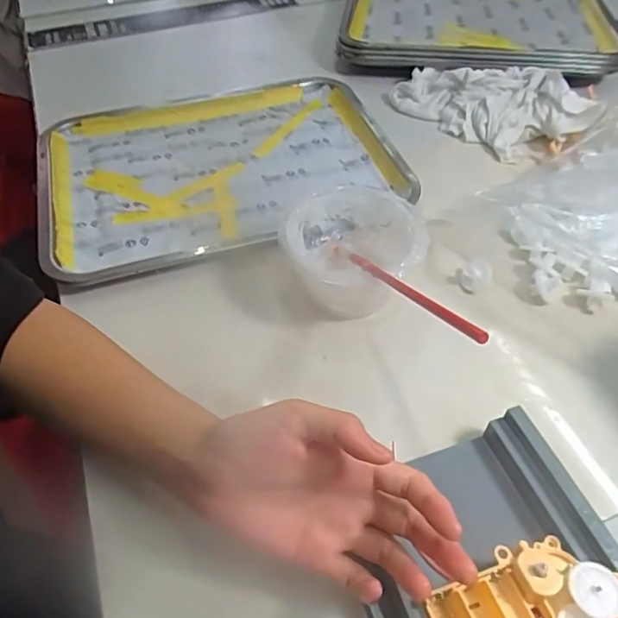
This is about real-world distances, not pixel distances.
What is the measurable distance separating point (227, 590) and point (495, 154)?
492 millimetres

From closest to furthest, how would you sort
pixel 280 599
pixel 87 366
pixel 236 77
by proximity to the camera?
pixel 280 599
pixel 87 366
pixel 236 77

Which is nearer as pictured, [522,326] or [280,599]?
[280,599]

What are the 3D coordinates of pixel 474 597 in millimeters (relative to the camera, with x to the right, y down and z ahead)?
(87, 153, 290)

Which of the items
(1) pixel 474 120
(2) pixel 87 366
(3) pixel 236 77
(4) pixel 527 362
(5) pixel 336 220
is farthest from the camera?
(3) pixel 236 77

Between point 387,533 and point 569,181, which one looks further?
point 569,181

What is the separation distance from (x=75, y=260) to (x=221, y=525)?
0.302 m

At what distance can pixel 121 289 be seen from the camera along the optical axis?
46.7 centimetres

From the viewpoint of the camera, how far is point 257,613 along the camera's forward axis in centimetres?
32.5

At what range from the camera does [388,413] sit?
1.430 ft

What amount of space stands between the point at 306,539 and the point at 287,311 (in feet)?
0.670

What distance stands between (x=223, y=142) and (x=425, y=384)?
0.353m

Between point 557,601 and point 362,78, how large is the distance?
23.86 inches

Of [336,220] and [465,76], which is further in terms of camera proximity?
[465,76]

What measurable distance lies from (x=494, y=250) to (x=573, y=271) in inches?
2.75

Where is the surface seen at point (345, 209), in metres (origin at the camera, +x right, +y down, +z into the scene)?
(0.032, -0.086, 0.474)

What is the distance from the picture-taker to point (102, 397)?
1.148 ft

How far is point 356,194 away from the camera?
1.513ft

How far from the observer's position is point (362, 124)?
0.610 m

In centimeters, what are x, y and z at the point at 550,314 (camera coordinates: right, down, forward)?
(20.0, 0.5, 45.5)

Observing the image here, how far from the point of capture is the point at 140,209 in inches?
20.96

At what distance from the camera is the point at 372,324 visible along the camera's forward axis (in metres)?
0.441

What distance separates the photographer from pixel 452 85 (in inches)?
25.22
